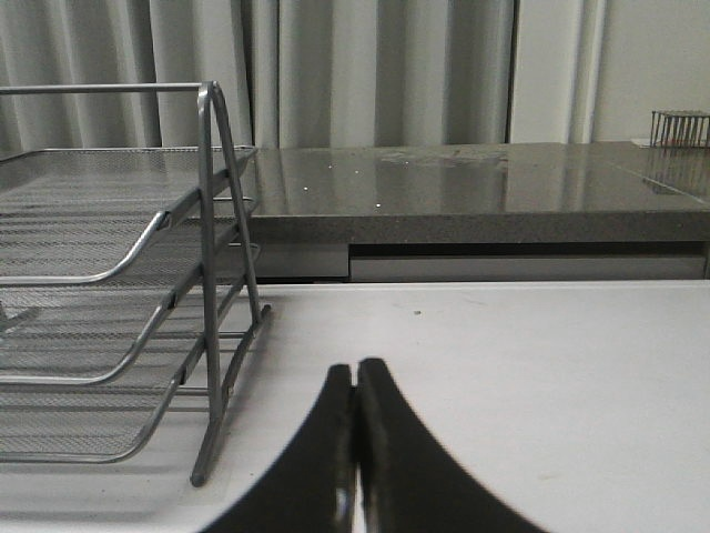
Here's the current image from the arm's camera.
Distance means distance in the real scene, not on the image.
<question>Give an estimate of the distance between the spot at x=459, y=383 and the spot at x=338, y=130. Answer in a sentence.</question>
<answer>The direct distance between the spot at x=459, y=383 and the spot at x=338, y=130 works out to 884 mm.</answer>
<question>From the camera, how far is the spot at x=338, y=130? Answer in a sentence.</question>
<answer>The range from the camera to the spot at x=338, y=130 is 1267 mm.</answer>
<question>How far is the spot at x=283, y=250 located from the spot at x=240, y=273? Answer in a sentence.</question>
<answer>The distance from the spot at x=283, y=250 to the spot at x=240, y=273 is 133 mm.</answer>
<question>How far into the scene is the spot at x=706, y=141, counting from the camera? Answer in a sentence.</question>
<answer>The depth at the spot at x=706, y=141 is 1123 mm.</answer>
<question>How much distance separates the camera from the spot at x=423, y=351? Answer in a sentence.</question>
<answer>From the lens, the spot at x=423, y=351 is about 544 mm away.</answer>
